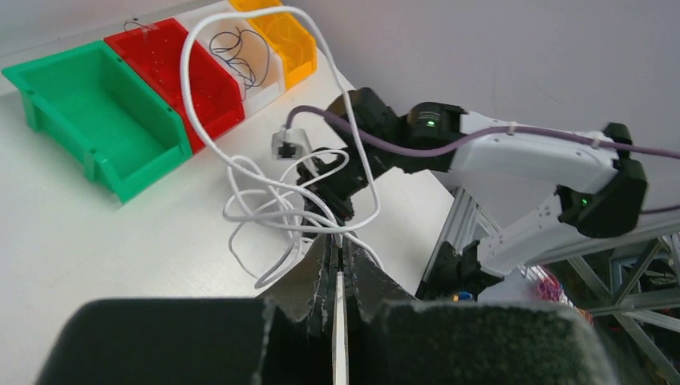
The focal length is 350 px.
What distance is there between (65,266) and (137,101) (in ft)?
0.760

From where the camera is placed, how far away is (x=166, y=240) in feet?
1.524

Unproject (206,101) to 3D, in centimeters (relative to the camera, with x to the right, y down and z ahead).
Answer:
(-23.0, -15.7, 57.6)

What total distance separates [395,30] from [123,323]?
826mm

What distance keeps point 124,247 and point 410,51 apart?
0.663 m

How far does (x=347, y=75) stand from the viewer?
2.899ft

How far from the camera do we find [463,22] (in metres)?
0.686

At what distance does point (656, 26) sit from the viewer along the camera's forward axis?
0.552 m

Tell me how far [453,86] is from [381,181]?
268mm

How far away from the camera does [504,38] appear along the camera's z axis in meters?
0.669

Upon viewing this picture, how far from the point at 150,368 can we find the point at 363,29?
33.67 inches

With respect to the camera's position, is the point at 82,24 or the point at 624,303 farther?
the point at 624,303

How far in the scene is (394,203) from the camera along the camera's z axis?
0.756m

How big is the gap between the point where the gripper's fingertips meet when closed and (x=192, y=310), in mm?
117

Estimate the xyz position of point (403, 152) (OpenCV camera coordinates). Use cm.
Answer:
(6.8, -5.0, 40.1)

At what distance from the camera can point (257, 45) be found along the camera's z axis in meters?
0.623

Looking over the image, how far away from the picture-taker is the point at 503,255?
56.7 cm

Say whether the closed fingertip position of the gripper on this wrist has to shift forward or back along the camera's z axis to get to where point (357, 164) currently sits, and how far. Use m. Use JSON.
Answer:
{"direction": "forward", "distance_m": 0.305}

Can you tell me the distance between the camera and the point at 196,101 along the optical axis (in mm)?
567

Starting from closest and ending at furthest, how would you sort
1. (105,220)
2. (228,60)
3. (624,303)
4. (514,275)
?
(105,220)
(228,60)
(514,275)
(624,303)

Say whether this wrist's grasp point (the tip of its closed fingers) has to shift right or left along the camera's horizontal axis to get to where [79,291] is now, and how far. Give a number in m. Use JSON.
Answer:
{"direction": "left", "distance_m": 0.300}

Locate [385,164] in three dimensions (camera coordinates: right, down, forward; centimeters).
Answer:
(5.2, -4.0, 44.6)

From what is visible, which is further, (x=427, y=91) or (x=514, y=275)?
(x=514, y=275)

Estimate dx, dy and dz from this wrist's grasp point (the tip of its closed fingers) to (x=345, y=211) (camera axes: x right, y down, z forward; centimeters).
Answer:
(0.2, 0.3, 34.0)

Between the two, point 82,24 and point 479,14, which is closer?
point 82,24

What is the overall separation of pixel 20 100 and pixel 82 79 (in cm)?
7.3

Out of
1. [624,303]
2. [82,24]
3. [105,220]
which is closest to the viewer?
[105,220]
